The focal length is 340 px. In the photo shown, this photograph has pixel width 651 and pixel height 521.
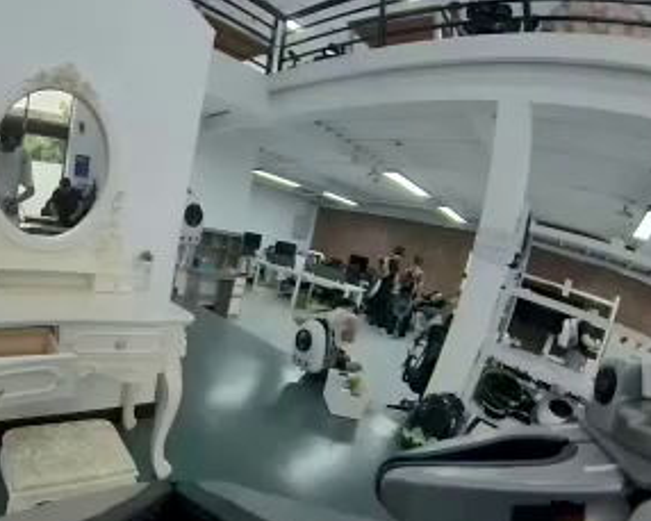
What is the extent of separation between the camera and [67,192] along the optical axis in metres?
1.052

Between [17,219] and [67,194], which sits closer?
[17,219]

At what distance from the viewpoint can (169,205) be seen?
56.73 inches

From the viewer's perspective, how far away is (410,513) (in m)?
0.137

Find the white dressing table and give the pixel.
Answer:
(37,349)

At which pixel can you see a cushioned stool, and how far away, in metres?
(69,456), 0.630 metres

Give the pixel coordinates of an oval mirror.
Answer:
(48, 160)

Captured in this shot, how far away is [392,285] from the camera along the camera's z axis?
20.592 ft

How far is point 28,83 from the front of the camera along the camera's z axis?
0.851 m

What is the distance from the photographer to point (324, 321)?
263.1 cm

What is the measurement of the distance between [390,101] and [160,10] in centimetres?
206.6

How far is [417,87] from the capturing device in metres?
2.761

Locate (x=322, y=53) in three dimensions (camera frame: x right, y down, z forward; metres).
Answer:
(0.109, -2.364, 3.930)

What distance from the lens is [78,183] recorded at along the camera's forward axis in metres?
1.084

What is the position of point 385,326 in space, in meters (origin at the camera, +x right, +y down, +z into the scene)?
(1.030, 1.074, 6.041)

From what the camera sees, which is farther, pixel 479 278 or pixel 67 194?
pixel 479 278

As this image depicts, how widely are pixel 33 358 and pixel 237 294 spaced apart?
4476 mm

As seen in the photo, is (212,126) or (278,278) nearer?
(212,126)

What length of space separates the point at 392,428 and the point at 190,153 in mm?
2249

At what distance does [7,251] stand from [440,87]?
2907 mm
